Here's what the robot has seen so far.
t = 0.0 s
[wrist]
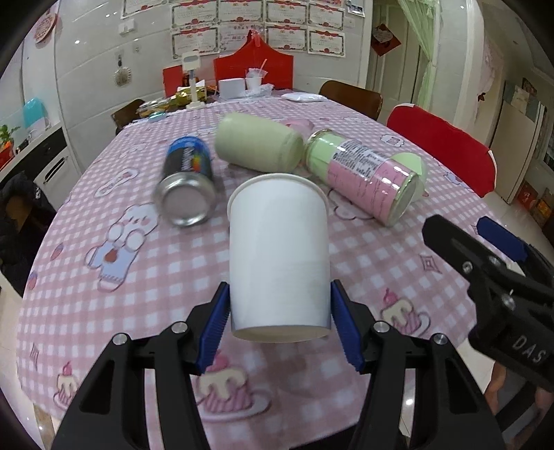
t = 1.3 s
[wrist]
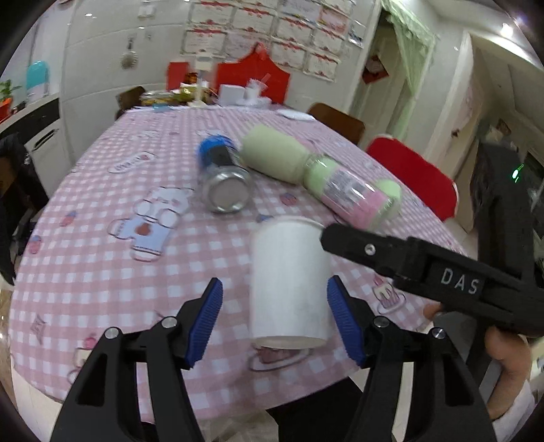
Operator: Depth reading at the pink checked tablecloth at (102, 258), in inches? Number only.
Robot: 6.4
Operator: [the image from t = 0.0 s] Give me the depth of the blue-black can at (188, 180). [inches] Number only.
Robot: 6.9
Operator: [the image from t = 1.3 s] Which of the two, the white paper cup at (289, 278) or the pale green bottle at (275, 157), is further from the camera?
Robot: pale green bottle
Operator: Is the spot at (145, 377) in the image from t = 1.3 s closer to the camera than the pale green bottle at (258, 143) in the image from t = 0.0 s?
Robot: Yes
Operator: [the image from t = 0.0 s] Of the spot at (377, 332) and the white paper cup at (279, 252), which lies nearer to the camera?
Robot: spot at (377, 332)
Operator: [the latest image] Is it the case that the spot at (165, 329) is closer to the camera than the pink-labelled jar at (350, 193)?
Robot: Yes
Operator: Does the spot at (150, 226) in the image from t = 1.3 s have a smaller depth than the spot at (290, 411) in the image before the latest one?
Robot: No
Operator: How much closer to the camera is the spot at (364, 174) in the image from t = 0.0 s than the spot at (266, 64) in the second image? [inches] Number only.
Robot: 26.6
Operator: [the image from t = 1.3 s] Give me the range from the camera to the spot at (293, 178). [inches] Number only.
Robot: 12.7
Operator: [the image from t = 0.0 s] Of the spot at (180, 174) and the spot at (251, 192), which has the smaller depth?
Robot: spot at (251, 192)
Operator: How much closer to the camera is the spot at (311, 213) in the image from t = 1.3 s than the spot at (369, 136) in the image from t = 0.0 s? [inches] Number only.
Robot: 5.4
